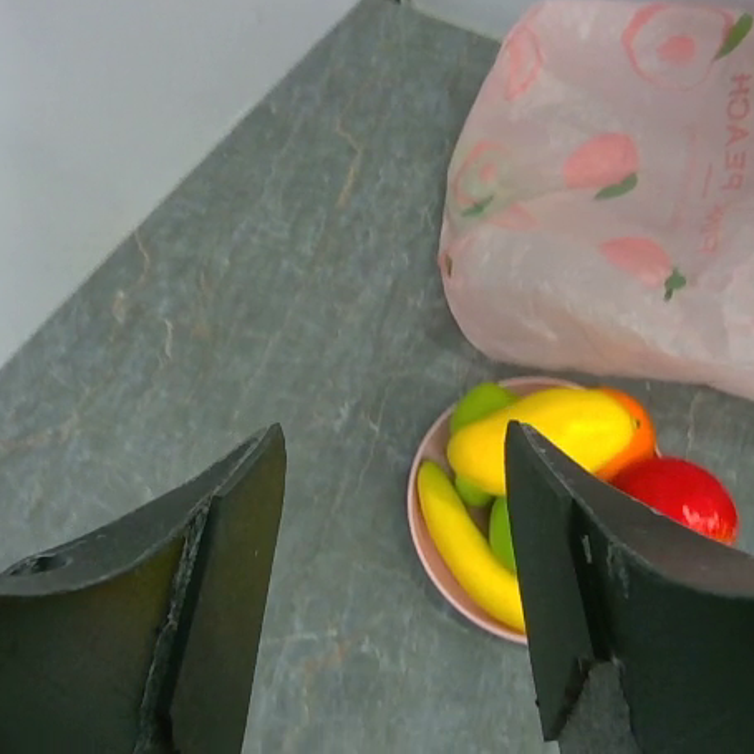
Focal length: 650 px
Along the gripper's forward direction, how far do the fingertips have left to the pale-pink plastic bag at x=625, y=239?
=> 29.2 centimeters
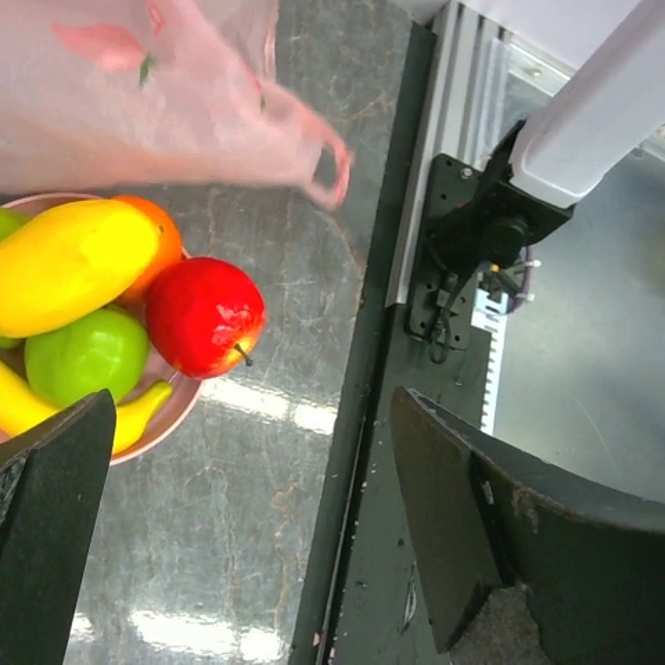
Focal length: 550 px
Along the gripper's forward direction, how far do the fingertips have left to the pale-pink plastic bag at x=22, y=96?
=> 22.0 centimeters
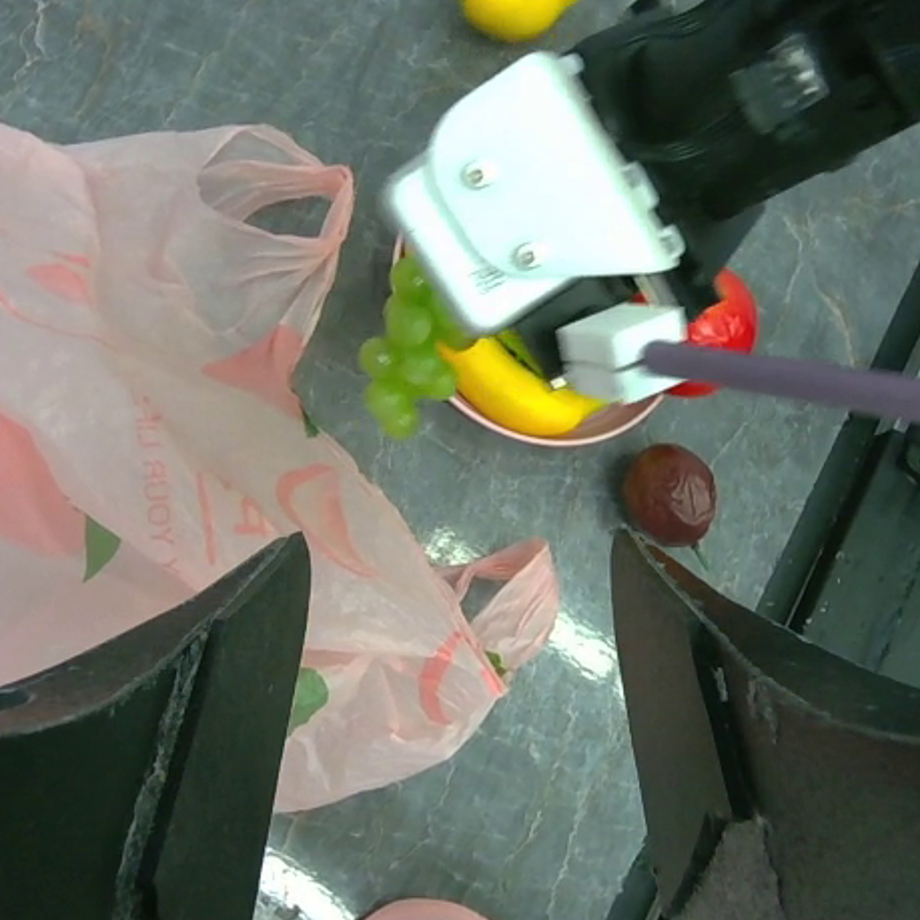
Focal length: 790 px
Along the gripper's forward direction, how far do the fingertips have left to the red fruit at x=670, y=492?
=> 19.7 centimeters
